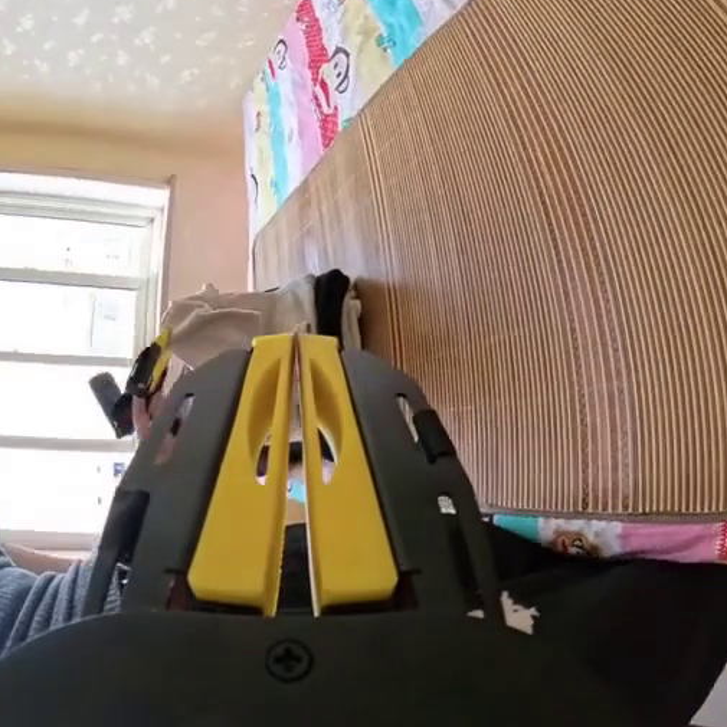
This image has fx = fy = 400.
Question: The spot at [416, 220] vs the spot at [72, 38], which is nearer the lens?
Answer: spot at [416, 220]

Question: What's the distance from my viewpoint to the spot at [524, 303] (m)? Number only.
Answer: 0.522

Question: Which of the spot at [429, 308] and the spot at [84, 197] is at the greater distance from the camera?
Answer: spot at [84, 197]

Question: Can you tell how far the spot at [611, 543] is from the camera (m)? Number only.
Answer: 0.409

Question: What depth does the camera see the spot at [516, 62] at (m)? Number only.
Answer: 0.481

